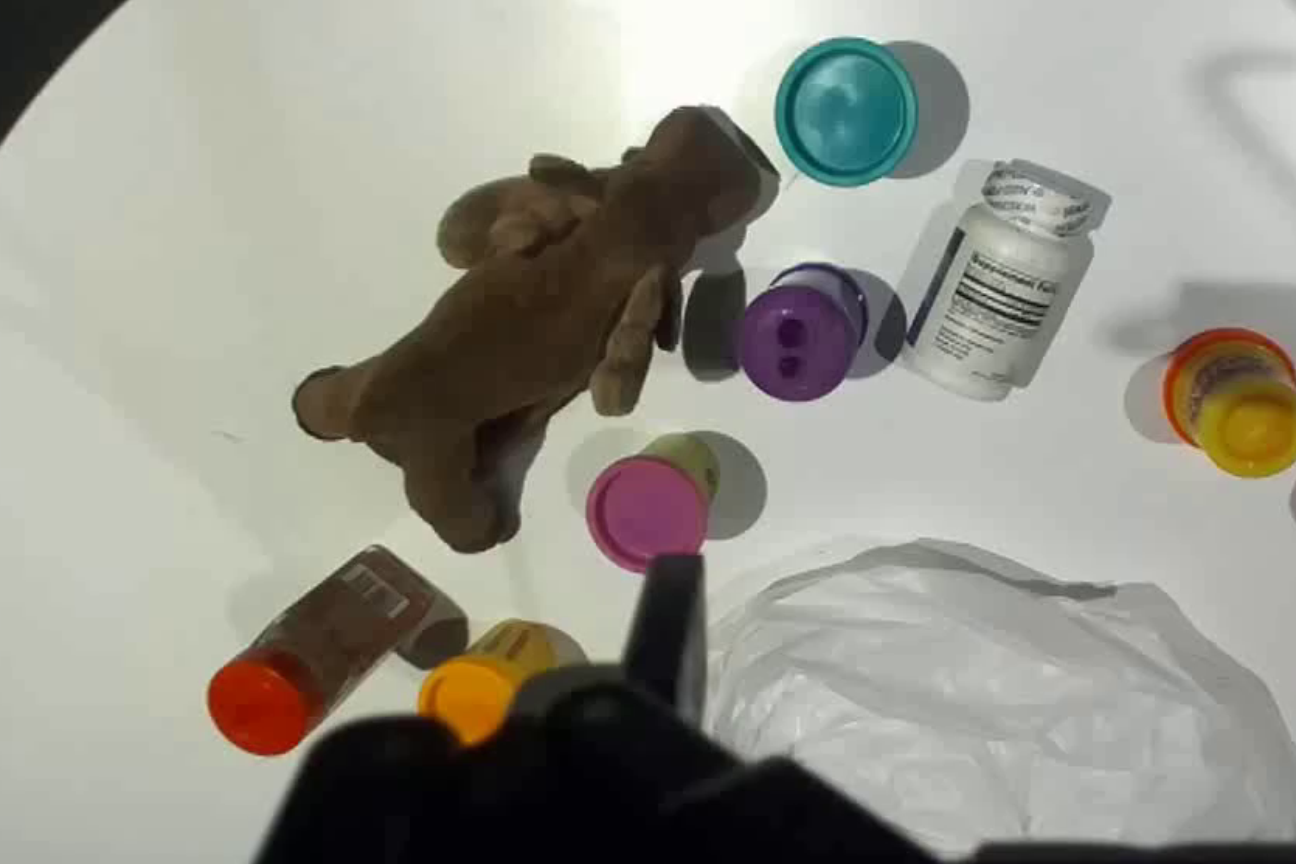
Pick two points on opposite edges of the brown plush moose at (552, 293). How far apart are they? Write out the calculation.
Physical span ≈ 18.6 cm
Edges: (402, 470), (708, 110)
Span in the image = √((708 - 402)² + (470 - 110)²) = 472 px
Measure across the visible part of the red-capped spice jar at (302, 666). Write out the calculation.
Physical span ≈ 11.1 cm
Edges: (220, 729), (422, 577)
Span in the image = √((422 - 220)² + (729 - 577)²) = 253 px
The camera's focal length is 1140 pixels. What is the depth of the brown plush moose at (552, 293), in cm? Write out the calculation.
Depth = focal length × physical span / span in the image = 1140 × 18.6 / 472 = 44.9 cm
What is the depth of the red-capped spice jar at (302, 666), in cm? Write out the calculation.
Depth = focal length × physical span / span in the image = 1140 × 11.1 / 253 = 50.0 cm
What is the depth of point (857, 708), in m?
0.494
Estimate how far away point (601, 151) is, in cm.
47.2
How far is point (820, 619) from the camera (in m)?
0.492
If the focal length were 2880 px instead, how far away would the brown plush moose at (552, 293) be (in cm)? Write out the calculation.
Depth = focal length × physical span / span in the image = 2880 × 18.6 / 472 = 113.5 cm
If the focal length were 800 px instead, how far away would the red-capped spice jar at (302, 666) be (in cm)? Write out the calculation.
Depth = focal length × physical span / span in the image = 800 × 11.1 / 253 = 35.1 cm
